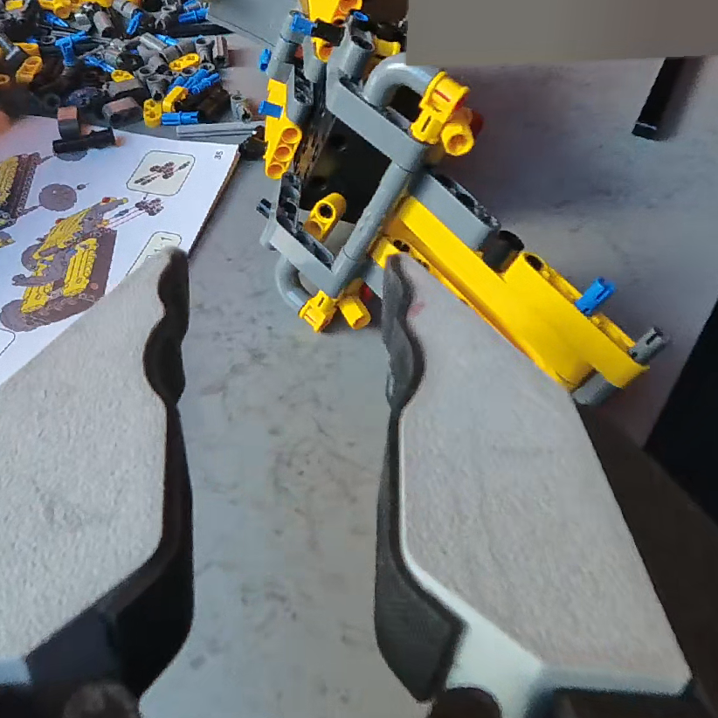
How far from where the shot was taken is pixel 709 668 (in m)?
0.068

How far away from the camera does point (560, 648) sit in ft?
0.224

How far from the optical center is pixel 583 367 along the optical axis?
17.6 cm

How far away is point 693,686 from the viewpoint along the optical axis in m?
0.067

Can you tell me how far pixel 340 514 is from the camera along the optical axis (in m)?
0.189

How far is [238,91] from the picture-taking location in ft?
0.955

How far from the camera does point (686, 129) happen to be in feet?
0.976

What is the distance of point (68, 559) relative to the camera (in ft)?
0.232
